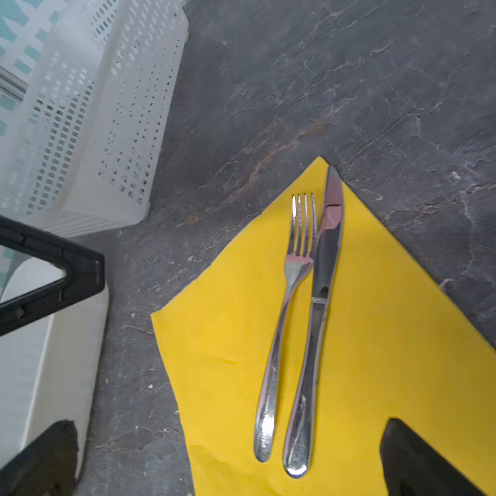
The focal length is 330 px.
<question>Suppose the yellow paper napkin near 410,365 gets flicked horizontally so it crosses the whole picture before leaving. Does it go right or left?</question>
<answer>left</answer>
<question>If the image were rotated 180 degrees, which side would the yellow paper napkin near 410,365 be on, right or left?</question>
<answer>left</answer>
